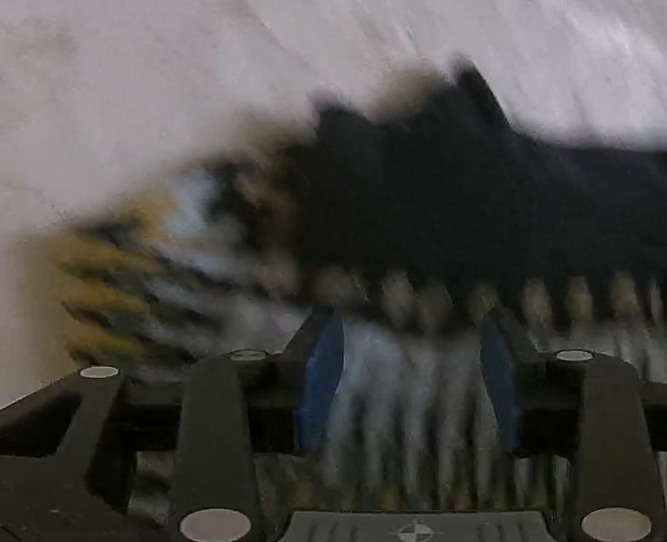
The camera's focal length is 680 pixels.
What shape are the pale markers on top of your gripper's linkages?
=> Round or oval
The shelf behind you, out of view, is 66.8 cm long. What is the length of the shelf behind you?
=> 66.8 cm
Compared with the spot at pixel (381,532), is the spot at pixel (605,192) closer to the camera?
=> no
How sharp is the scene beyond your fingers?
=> Very blurry
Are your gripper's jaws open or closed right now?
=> Open
